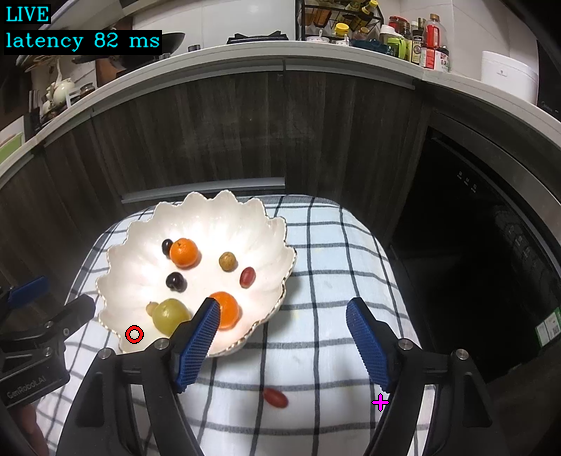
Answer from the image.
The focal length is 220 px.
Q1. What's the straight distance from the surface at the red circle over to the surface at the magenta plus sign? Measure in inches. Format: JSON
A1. {"answer_in": 12.0}

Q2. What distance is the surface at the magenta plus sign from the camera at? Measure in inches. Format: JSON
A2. {"answer_in": 6.7}

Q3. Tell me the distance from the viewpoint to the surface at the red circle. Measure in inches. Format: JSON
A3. {"answer_in": 8.2}

